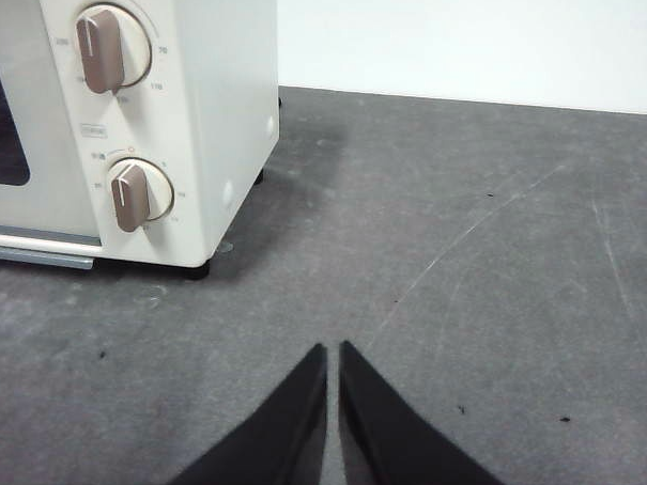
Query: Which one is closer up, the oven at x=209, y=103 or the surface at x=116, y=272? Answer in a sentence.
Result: Comparing how far the oven at x=209, y=103 and the surface at x=116, y=272 are from the camera, the nearer is the oven at x=209, y=103.
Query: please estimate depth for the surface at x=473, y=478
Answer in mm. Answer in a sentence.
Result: The camera is separated from the surface at x=473, y=478 by 67 mm.
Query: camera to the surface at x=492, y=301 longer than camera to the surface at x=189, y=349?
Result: yes
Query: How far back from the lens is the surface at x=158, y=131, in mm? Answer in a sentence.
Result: As far as I can tell, the surface at x=158, y=131 is 244 mm from the camera.
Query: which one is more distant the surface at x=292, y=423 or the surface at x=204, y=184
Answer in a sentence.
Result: Seen from the camera, of the surface at x=292, y=423 and the surface at x=204, y=184 the further one is the surface at x=204, y=184.
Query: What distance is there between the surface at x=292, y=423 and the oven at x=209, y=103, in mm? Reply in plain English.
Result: Straight-line distance, the surface at x=292, y=423 to the oven at x=209, y=103: 213 mm.
